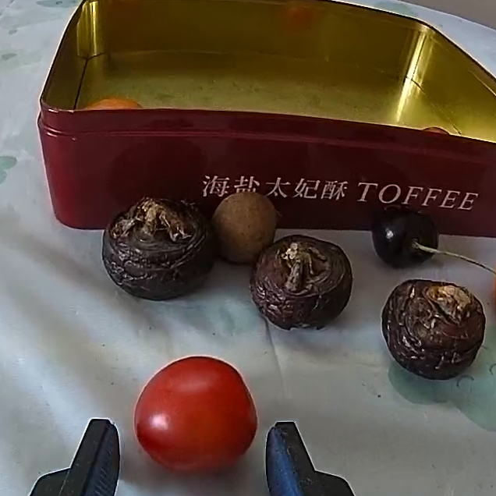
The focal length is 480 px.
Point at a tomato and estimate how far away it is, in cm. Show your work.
Pixel: (193, 412)
Endpoints: (134, 421), (254, 408)
Apparent size = sqrt((254 - 134)**2 + (421 - 408)**2) = 121 px
Physical size ~ 3.0 cm
Depth = focal length * physical size / apparent size = 480 * 3.0 / 121 = 11.9 cm
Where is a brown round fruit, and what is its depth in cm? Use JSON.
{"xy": [431, 320], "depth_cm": 14.1}
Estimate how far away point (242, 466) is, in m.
0.129
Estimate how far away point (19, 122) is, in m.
0.233
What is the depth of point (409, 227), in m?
0.169
